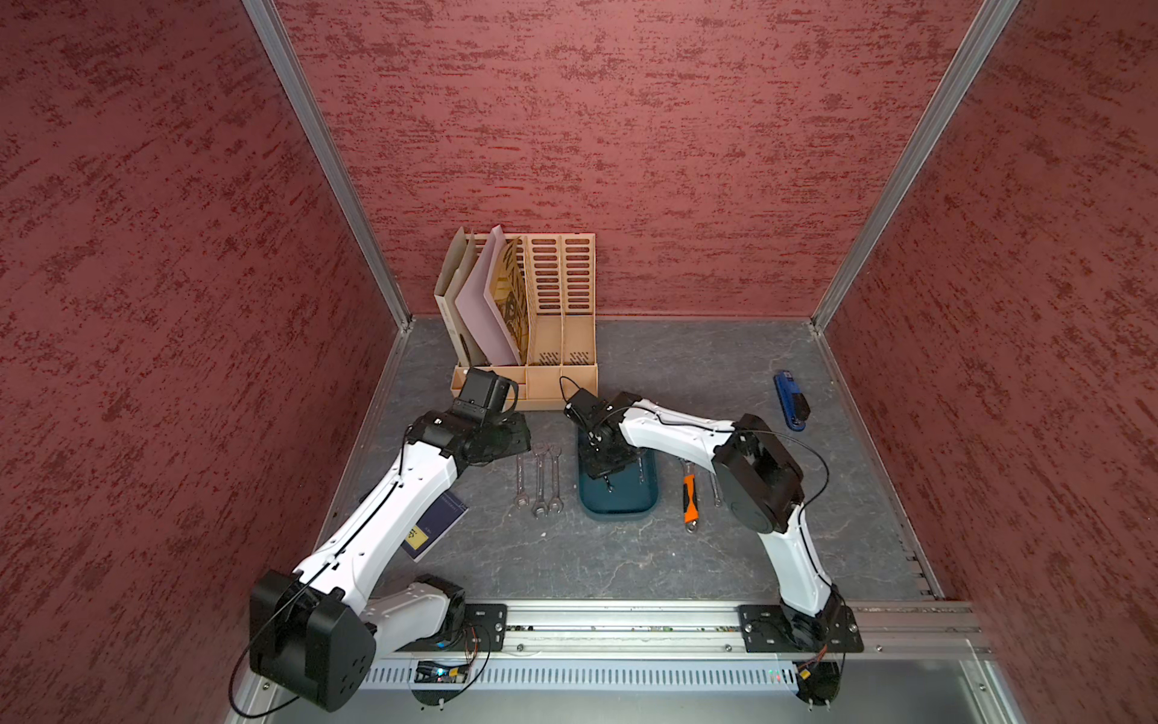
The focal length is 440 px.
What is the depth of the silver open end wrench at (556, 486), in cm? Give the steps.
Actual size ≈ 11.2 cm
Edges: (556, 459), (556, 513)
Size in pixels = 513 - 459 = 54 px
Distance = focal length * actual size / size in pixels = 440 * 11.2 / 54 = 91.3 cm
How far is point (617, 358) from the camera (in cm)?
114.7
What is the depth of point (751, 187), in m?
0.96
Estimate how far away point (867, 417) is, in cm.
107.4
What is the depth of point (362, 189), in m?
0.97
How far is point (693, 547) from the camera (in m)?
0.85
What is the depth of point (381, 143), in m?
0.89
